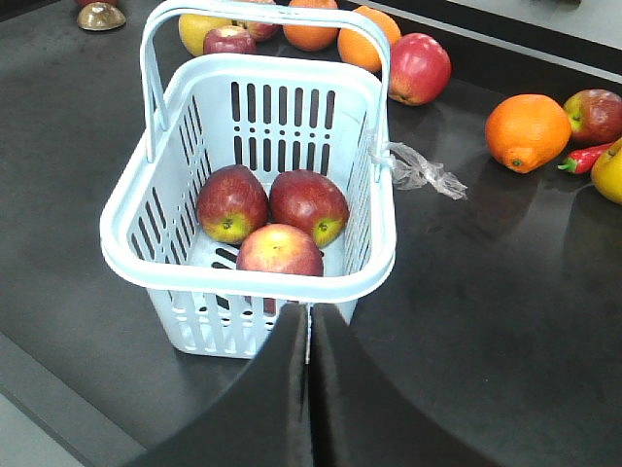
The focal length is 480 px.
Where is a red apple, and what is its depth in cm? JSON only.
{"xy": [420, 62], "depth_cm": 65.0}
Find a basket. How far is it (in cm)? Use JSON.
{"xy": [273, 116], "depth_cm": 50.7}
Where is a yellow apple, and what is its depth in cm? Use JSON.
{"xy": [607, 167], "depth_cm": 56.2}
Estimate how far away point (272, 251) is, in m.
0.415
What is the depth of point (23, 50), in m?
0.761
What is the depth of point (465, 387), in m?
0.414
